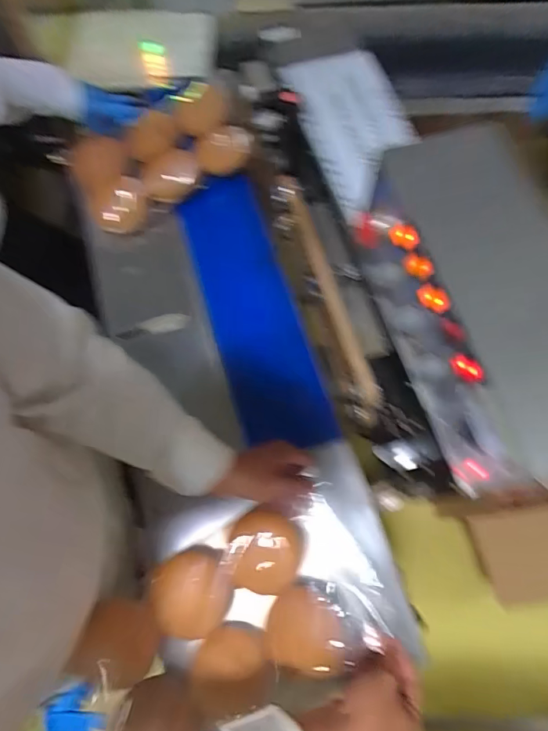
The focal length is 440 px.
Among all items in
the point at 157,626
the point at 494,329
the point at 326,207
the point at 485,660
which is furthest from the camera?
the point at 485,660

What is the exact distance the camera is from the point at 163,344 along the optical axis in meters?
0.68

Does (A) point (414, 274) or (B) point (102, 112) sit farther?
(B) point (102, 112)

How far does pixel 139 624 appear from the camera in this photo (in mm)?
519

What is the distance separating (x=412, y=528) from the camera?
4.353 ft

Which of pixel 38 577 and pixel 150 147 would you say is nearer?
pixel 38 577

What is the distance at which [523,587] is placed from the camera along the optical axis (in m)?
1.16

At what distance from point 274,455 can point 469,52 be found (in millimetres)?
1077

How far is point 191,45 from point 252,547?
41.18 inches

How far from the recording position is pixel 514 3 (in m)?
1.01

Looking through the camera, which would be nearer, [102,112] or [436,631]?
[102,112]

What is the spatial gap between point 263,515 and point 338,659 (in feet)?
0.57

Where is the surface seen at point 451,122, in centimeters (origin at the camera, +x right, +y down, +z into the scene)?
(38.2, -52.0, 94.3)

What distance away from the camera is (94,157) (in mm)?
733

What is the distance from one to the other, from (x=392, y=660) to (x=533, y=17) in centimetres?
131.8

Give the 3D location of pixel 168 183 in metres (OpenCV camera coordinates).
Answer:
(-0.176, -0.301, 0.729)

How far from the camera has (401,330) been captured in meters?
0.51

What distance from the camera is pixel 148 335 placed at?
67.6cm

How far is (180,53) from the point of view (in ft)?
3.27

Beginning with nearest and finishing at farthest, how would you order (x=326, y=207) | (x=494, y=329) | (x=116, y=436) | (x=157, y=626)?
1. (x=116, y=436)
2. (x=157, y=626)
3. (x=326, y=207)
4. (x=494, y=329)

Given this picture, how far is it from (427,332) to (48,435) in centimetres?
40.6

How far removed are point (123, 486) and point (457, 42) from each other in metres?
1.19

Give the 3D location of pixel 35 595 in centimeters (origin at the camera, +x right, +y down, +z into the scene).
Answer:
(-19.0, 18.3, 35.0)
